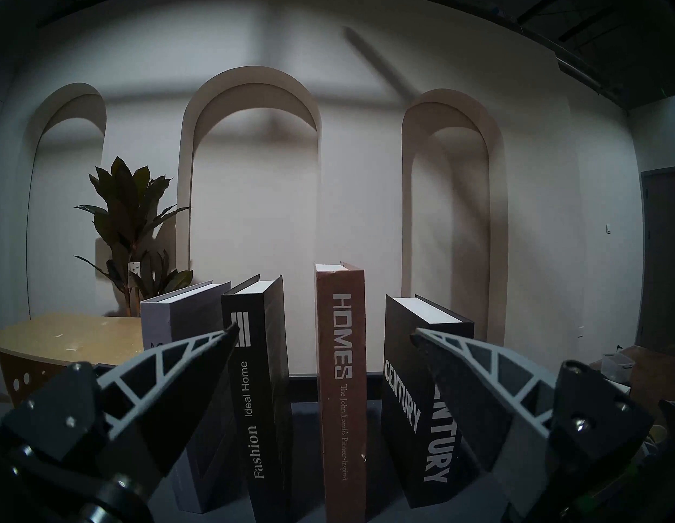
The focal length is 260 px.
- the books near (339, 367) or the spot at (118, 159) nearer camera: the books near (339, 367)
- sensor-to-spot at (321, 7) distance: 1.4m
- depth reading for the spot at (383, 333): 1.6m
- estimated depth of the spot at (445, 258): 1.8m
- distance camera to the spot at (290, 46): 1.4m
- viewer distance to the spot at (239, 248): 1.6m
